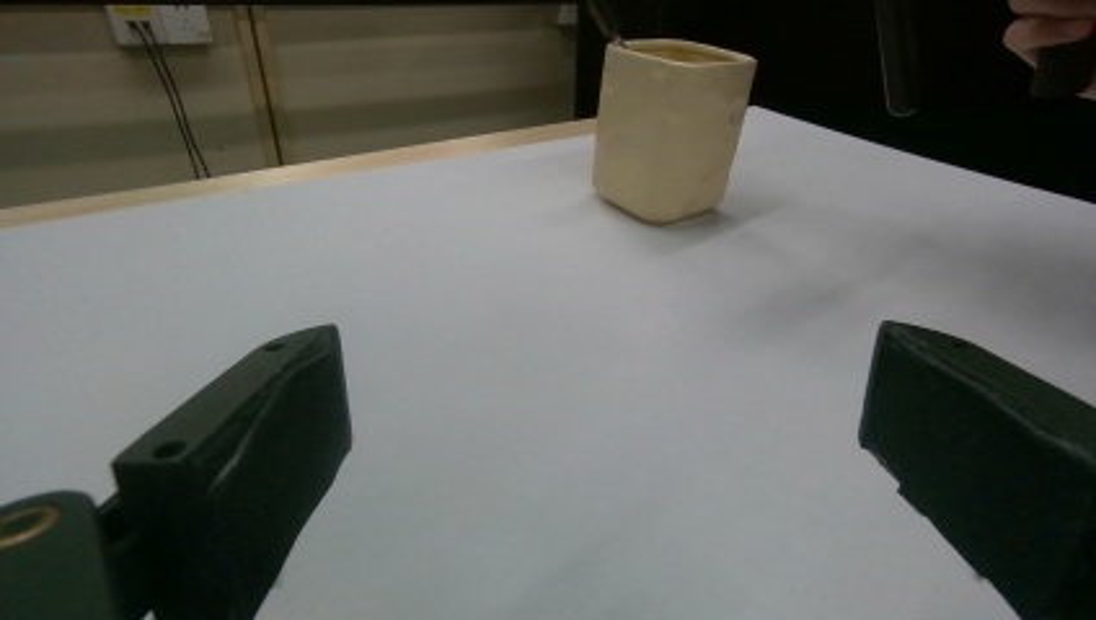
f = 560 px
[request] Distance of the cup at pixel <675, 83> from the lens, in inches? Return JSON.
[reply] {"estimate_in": 13.4}
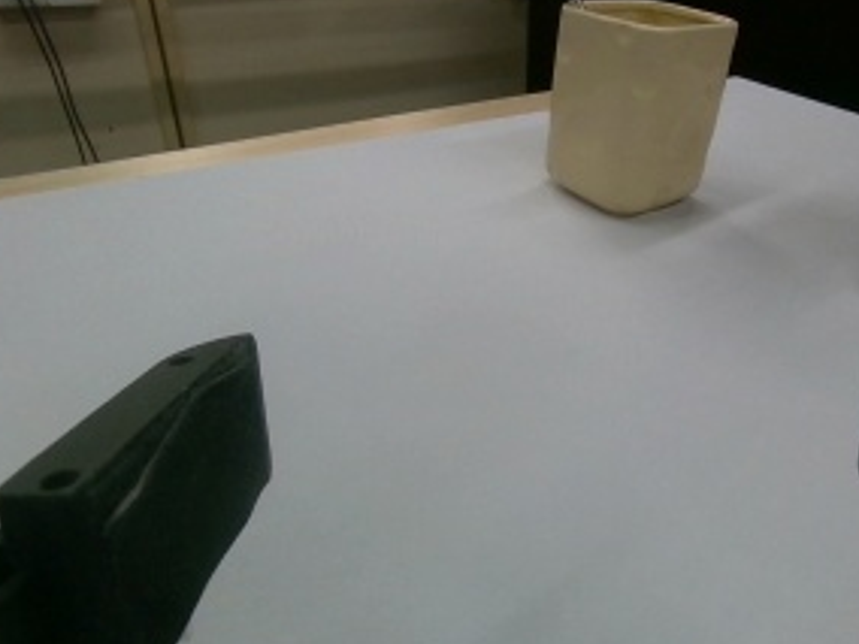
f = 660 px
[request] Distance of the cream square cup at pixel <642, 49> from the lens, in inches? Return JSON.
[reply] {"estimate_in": 13.4}
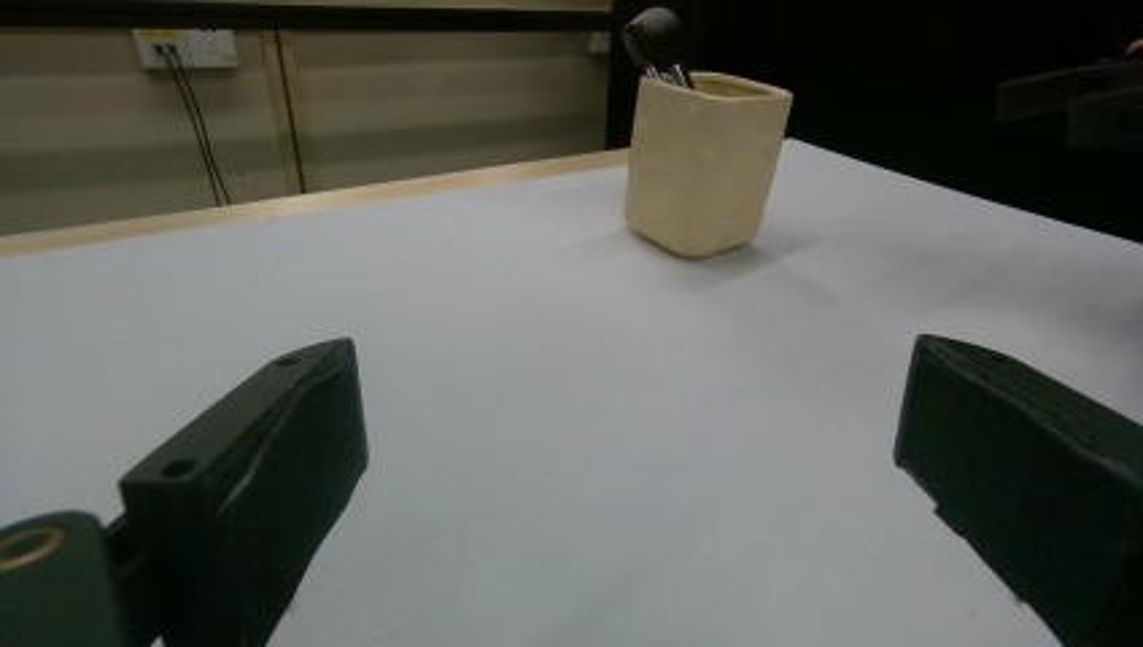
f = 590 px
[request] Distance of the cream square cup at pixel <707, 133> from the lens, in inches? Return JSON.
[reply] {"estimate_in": 14.0}
